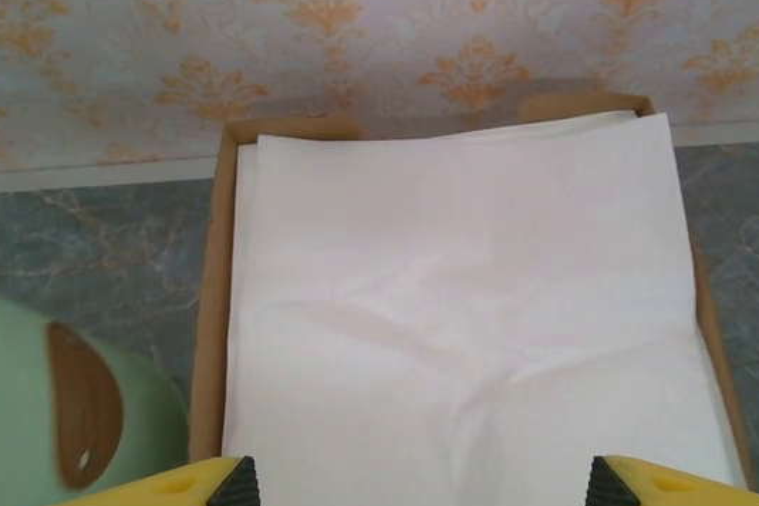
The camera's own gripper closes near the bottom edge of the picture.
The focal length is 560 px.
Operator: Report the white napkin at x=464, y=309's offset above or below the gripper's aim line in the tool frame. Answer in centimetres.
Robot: Down by 4.9 cm.
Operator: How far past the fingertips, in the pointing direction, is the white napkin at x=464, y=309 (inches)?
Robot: ~5.7 in.
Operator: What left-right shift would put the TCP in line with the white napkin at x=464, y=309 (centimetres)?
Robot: Right by 1.8 cm.
